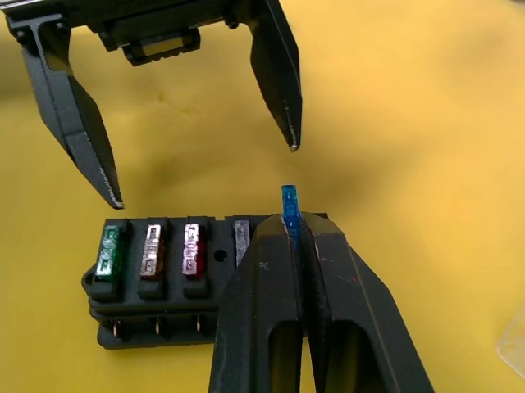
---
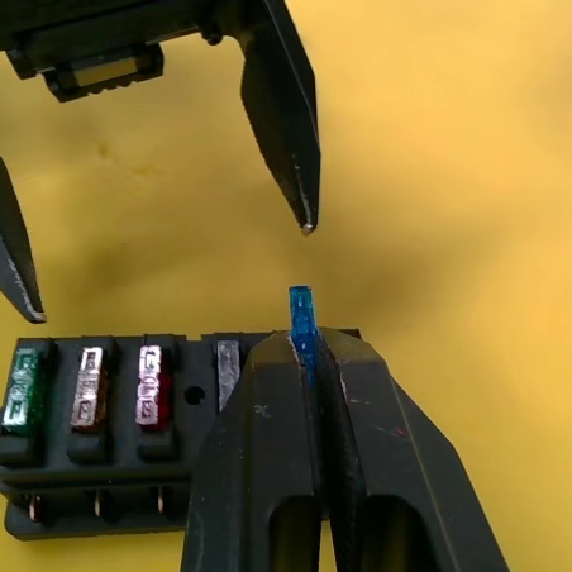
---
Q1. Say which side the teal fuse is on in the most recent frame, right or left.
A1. Left

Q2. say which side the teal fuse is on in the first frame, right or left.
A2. Left

